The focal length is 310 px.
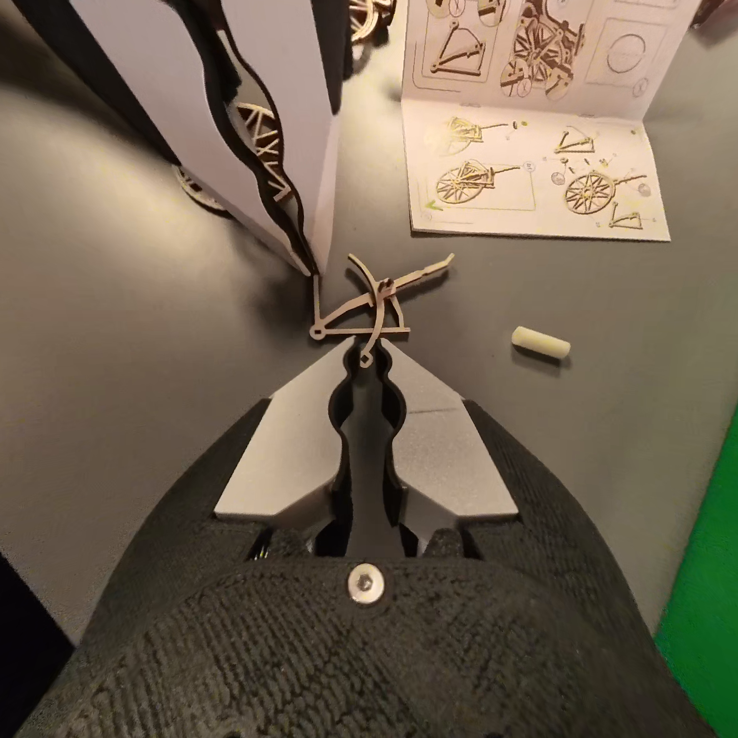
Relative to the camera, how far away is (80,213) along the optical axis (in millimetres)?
150

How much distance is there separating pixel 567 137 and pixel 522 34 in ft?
0.201

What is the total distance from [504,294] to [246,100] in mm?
180

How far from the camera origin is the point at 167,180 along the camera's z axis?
0.159m

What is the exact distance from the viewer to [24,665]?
0.188 meters

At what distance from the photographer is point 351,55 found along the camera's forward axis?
161 millimetres

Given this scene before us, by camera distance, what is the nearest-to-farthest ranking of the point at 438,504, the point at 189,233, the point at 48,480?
the point at 438,504 → the point at 48,480 → the point at 189,233

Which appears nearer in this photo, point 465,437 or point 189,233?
point 465,437

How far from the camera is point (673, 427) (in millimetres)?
169

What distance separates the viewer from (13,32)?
0.163 metres

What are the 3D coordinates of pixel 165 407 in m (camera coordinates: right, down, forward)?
(-0.092, 0.017, 0.139)

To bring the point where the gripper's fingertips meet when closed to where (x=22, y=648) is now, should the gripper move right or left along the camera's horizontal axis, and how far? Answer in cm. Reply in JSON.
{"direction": "left", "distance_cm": 21.0}

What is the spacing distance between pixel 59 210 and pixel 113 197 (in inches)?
0.97

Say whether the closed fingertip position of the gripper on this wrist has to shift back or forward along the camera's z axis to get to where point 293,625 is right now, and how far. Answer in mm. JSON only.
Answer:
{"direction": "back", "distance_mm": 108}

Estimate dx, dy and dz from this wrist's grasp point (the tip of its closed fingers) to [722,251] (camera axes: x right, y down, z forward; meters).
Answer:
(0.222, -0.060, 0.042)

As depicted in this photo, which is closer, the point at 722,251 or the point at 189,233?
the point at 189,233

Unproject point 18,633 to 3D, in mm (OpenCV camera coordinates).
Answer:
(-208, 157, 184)

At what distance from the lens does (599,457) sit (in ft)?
0.526

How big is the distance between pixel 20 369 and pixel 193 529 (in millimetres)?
140

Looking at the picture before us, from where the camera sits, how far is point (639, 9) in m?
0.173

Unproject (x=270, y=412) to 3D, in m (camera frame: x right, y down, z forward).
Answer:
(-0.029, 0.013, 0.091)

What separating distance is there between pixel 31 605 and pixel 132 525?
47mm

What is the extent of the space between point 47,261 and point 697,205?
1.213ft

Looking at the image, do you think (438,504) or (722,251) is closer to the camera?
(438,504)

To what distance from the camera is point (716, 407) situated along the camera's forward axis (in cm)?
17.4

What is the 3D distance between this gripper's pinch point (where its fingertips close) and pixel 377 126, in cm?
13.1

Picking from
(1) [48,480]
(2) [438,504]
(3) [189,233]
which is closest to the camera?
(2) [438,504]
